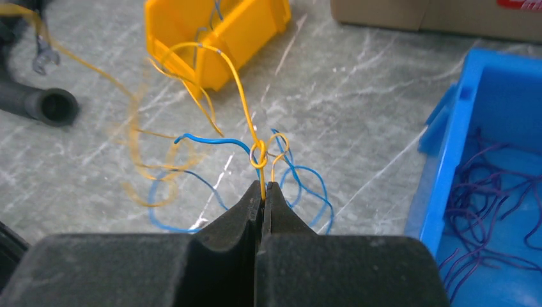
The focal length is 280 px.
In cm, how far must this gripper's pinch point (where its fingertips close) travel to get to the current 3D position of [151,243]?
11.7

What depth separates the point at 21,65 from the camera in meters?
0.474

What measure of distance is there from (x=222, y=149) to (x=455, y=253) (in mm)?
264

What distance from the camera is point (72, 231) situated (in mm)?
349

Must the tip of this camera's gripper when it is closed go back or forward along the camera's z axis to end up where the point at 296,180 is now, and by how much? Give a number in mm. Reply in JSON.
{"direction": "forward", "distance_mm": 158}

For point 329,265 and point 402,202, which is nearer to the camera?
point 329,265

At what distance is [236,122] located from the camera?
347mm

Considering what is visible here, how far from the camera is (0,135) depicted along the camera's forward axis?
433mm

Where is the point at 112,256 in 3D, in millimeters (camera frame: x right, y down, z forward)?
(-19, 12, 32)

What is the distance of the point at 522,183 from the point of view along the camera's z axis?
253mm

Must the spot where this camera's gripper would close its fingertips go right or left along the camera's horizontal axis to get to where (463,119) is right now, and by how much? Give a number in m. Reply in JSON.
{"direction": "right", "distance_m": 0.129}

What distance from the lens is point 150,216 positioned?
332mm

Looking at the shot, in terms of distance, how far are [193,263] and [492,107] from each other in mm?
272

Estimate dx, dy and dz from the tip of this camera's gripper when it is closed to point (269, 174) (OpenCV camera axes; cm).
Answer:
(-0.2, 0.6, 16.6)

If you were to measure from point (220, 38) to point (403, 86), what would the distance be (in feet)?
0.694

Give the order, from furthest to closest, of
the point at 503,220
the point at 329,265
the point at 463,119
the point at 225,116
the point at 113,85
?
1. the point at 113,85
2. the point at 225,116
3. the point at 503,220
4. the point at 463,119
5. the point at 329,265

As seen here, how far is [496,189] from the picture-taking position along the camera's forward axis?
0.259m

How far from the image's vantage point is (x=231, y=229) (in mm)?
81

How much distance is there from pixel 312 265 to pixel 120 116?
429mm

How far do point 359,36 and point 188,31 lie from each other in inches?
9.27

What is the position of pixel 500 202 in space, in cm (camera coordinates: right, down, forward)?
(20.9, 4.7, 25.6)

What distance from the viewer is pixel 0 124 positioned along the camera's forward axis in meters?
0.440

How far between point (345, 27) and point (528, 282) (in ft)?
1.060

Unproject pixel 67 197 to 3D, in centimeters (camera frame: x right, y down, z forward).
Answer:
(-27.9, 6.1, 36.7)

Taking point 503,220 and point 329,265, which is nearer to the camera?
point 329,265

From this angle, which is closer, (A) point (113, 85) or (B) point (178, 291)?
(B) point (178, 291)

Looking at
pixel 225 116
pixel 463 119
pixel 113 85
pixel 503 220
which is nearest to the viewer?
pixel 463 119
